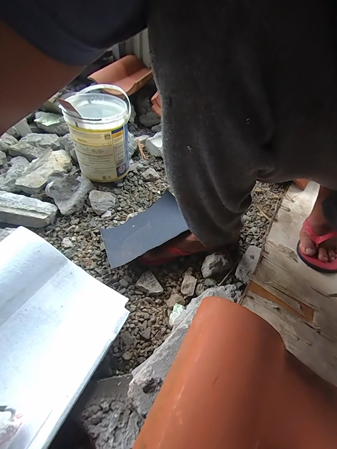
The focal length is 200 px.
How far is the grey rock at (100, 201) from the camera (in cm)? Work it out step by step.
Endpoints: (88, 199), (116, 199)
Actual size ≈ 8.3 cm
Apparent size = 116 - 88 = 28 px
Distance = focal length · actual size / apparent size = 200 · 8.3 / 28 = 59.3 cm
